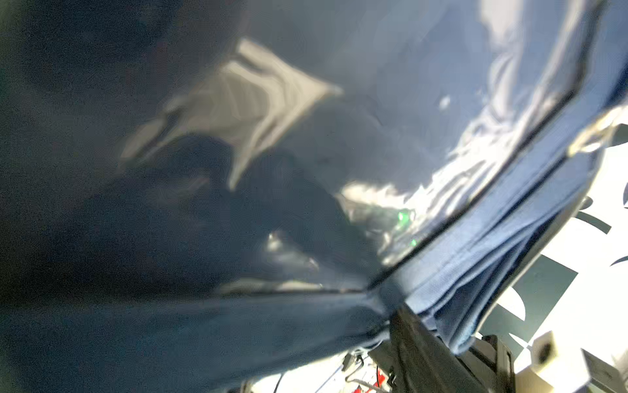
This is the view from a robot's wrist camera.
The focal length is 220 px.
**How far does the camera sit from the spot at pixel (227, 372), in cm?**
The camera is 6.5 centimeters from the spot at pixel (227, 372).

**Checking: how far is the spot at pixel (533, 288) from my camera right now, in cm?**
Estimated at 56.7 centimeters.

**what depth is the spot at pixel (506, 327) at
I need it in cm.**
I'd say 59.3 centimeters.

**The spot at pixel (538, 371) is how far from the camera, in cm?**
Somewhere near 18.1 centimeters.

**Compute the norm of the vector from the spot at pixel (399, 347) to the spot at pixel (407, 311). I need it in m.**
Somewhere around 0.013 meters.

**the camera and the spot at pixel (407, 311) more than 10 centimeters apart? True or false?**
false

